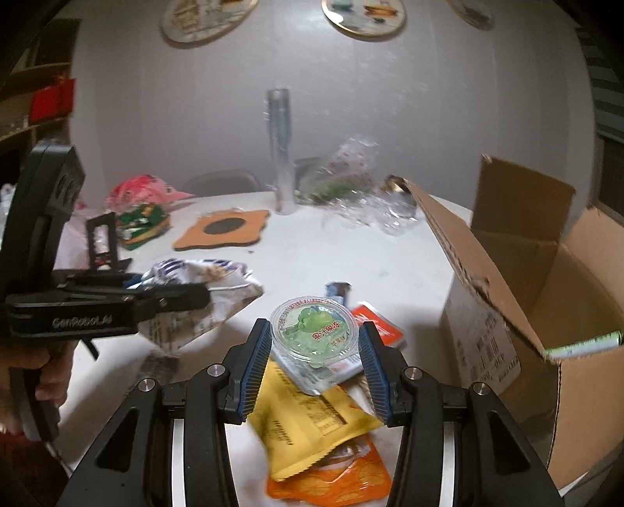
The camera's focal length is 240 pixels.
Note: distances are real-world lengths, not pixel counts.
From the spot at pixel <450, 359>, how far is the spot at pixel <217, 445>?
My estimate is 8.6 in.
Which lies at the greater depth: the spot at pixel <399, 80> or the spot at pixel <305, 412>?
My answer is the spot at pixel <399, 80>.
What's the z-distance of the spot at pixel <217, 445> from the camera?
Maybe 1.8 in.
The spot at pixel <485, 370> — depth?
Close to 4.6 in.
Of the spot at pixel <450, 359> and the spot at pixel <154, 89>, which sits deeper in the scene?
The spot at pixel <154, 89>, it's more distant.
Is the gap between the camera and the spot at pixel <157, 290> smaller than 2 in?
No
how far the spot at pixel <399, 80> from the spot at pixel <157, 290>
The distance is about 49.3 in.
